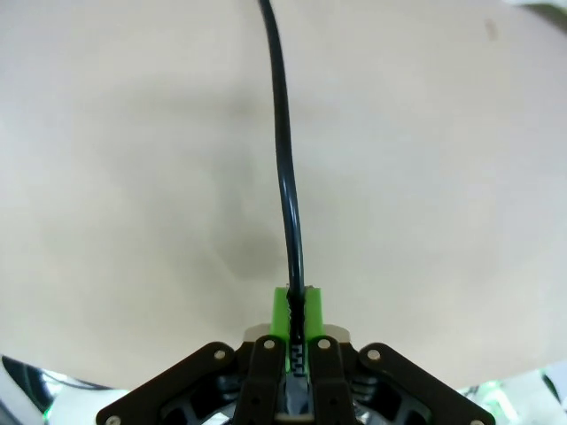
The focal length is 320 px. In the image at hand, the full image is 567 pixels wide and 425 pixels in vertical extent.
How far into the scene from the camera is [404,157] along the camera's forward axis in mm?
210

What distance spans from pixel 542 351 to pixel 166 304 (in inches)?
17.54

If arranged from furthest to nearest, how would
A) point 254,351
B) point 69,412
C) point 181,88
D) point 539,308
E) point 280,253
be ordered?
point 69,412 > point 539,308 > point 280,253 > point 181,88 > point 254,351

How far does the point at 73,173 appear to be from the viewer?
196 mm

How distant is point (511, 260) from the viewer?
0.803 feet

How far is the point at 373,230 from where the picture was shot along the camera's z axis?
0.225 metres

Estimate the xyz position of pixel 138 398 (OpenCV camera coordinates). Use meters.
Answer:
(-0.043, 0.054, 0.079)

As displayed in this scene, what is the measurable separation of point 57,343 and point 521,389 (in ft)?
2.483

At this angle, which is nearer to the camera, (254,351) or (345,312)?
(254,351)

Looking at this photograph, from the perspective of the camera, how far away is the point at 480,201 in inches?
8.83

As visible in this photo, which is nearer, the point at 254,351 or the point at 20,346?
the point at 254,351

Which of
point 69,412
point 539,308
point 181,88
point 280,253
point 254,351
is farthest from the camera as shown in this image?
point 69,412

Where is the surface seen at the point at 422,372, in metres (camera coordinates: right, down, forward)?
(0.043, 0.048, 0.086)

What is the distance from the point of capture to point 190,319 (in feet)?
0.775

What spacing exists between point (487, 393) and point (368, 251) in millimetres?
550

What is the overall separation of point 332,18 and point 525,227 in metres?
0.242

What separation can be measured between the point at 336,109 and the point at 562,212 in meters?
0.257

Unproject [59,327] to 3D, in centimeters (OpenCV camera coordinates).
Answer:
(-20.6, 9.9, 23.2)

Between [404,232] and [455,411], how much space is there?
0.556 ft

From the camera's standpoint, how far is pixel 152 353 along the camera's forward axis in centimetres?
24.4

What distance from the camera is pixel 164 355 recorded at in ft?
0.806

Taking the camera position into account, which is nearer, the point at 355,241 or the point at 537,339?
the point at 355,241

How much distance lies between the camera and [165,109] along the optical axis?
19.0cm
